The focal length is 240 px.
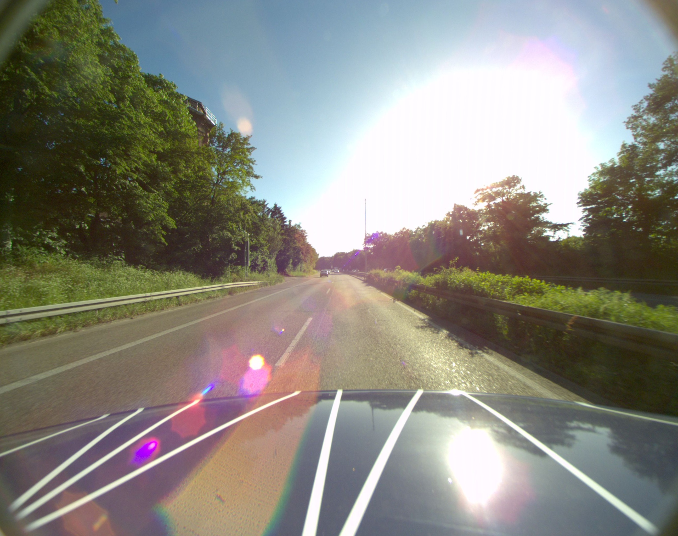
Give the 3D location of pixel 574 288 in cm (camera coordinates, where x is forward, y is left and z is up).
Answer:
(1748, -1716, -129)

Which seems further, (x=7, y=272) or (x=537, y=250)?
(x=537, y=250)

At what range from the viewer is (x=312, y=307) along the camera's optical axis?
34.8 feet

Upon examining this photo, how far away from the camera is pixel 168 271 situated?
674 inches

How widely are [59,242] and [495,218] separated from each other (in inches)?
1455

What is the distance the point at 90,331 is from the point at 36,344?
1.30 meters

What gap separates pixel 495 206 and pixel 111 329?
43.0 meters

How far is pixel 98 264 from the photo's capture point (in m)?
12.3

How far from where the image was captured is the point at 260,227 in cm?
2717

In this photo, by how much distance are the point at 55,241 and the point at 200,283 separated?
8320mm

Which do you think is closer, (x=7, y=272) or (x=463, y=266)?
(x=7, y=272)

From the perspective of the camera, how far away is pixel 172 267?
17340 millimetres

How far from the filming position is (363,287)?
67.5 ft

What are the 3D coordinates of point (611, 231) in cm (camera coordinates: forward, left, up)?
(1869, -2126, 309)

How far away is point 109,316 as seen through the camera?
815 cm

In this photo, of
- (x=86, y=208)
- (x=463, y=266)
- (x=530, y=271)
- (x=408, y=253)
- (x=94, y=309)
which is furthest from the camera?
(x=408, y=253)

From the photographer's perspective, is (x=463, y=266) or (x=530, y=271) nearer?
(x=530, y=271)

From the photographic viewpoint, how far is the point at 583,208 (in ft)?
64.6

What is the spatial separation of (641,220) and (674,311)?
37.3ft

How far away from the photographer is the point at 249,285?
20.6m

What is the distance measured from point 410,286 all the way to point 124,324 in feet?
41.2

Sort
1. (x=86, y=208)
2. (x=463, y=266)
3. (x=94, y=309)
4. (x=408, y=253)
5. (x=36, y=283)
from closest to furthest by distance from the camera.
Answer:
(x=94, y=309)
(x=36, y=283)
(x=86, y=208)
(x=463, y=266)
(x=408, y=253)

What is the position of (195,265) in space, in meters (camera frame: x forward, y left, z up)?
(19.97, 12.19, 0.41)
